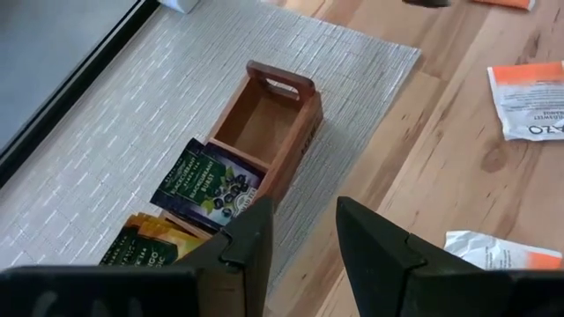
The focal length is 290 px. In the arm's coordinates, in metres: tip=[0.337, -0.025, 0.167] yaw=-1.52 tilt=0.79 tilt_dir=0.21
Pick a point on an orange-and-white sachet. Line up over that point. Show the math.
Orange-and-white sachet: at (527, 84)
Where the gripper would land: (324, 256)
Offset right in the picture ≈ 0.205 m
Offset up in the picture ≈ 0.153 m
Picture right, in the arm's axes = (cos(yaw), sin(yaw)) = (cos(-1.52), sin(-1.52)) = (0.051, -0.999)
Picture up, in the arm's axes = (-sin(yaw), cos(yaw)) = (0.999, 0.051)
Move = offset right × picture right + offset up × picture up = 0.205 × (0.051, -0.999) + 0.153 × (0.999, 0.051) = (0.163, -0.197) m
New position = tip + move = (0.337, -0.025) + (0.163, -0.197) = (0.500, -0.222) m
Distance to move = √(0.163² + (-0.197)²) = 0.256 m
Lined up before moving (within 0.02 m)? 0.256 ≥ 0.02, so no
